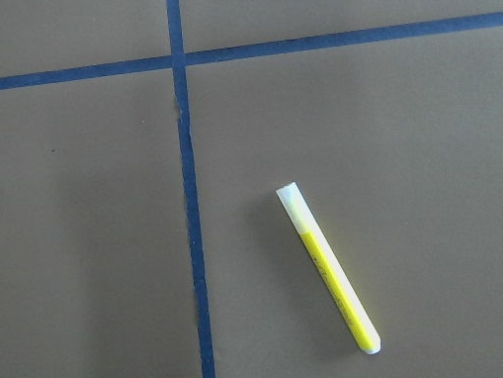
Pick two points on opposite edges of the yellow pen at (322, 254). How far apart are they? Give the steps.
Real span ~ 13.7 cm
Edge pixels: (286, 186), (375, 353)
Span in pixels = sqrt((375 - 286)**2 + (353 - 186)**2) = 189 px
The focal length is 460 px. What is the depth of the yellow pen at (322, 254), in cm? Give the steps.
Distance from the camera = focal length * real span / span in pixels = 460 * 13.7 / 189 = 33.3 cm
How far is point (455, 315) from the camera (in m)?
0.331
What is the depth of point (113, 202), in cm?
36.6
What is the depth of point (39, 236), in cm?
37.3
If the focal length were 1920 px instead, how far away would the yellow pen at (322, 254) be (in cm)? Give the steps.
Distance from the camera = focal length * real span / span in pixels = 1920 * 13.7 / 189 = 139.2 cm
